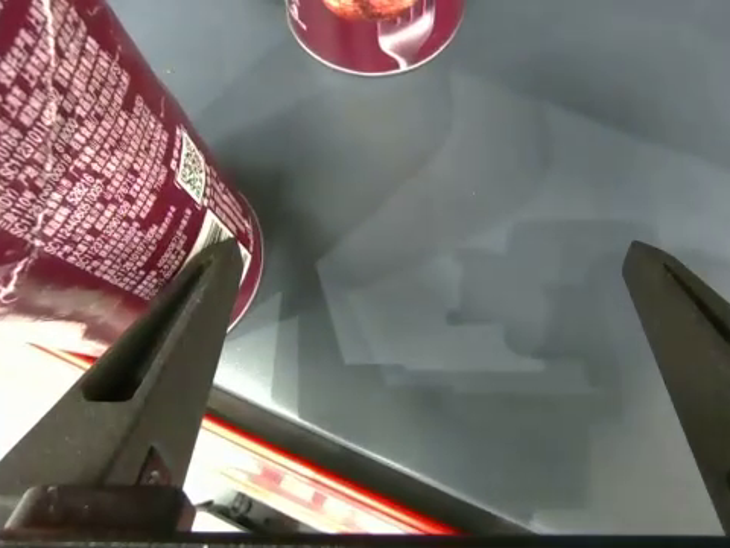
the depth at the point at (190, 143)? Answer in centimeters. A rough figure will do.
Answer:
11 centimeters from the camera.
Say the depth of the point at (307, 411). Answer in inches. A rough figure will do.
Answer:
Somewhere near 6 inches.
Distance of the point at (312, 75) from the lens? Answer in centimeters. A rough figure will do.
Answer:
It's 18 centimeters away.
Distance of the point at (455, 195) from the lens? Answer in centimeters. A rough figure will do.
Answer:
The camera is 16 centimeters from the point at (455, 195).
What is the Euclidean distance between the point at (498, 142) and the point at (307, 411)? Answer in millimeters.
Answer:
Roughly 108 millimeters in a straight line.
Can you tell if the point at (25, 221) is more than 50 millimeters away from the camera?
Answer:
yes
